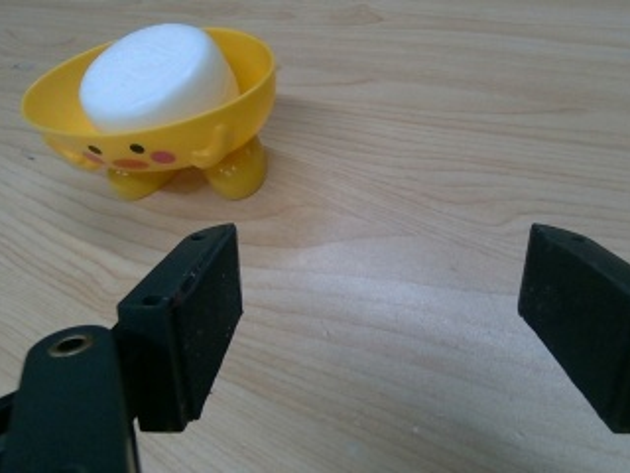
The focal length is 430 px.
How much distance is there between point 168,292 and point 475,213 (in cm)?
14.4

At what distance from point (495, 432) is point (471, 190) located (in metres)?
0.101

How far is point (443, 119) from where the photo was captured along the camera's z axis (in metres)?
0.218

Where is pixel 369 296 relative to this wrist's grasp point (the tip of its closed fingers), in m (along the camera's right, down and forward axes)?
(0.005, 0.018, 0.060)

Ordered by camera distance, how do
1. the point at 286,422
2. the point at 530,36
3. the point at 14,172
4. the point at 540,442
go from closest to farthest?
the point at 540,442 → the point at 286,422 → the point at 530,36 → the point at 14,172

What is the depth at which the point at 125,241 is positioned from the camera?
0.727 feet

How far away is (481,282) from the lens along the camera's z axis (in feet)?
0.534

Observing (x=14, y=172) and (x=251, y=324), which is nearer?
(x=251, y=324)

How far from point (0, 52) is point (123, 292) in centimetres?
31.8

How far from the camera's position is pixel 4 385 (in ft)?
0.625

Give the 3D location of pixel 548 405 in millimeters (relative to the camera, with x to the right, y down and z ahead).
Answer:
(76, 55, 134)

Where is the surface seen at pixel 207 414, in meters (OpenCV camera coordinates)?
(-0.039, 0.066, 0.161)

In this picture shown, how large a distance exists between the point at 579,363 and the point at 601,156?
143 mm

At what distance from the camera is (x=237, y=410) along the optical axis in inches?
6.26

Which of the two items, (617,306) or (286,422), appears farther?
(286,422)

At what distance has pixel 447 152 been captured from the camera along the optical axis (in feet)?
0.668

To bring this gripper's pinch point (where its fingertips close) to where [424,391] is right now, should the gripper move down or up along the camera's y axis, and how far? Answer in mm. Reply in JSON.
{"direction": "down", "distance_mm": 47}

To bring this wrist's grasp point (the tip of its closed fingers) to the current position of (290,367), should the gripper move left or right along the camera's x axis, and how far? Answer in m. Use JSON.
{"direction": "left", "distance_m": 0.026}

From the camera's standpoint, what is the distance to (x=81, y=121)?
22.3cm

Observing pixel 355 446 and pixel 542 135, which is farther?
pixel 542 135

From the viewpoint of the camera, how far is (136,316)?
6.9 cm

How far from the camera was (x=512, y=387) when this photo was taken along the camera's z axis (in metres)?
0.140

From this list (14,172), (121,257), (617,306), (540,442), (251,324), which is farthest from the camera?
(14,172)

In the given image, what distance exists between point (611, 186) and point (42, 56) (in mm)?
419

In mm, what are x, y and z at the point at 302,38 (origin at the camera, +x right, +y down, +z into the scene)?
(-8, -135, 292)

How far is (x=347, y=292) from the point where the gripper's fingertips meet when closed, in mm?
66

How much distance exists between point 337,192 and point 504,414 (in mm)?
118
